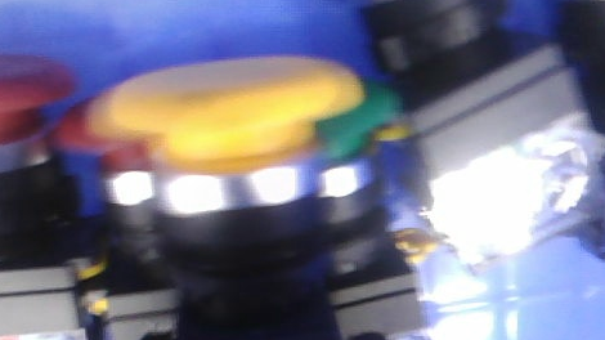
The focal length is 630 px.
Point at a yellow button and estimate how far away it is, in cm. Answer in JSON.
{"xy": [227, 116], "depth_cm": 8.8}
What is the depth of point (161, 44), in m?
0.143
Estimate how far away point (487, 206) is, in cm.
13.2
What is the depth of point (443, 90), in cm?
12.5
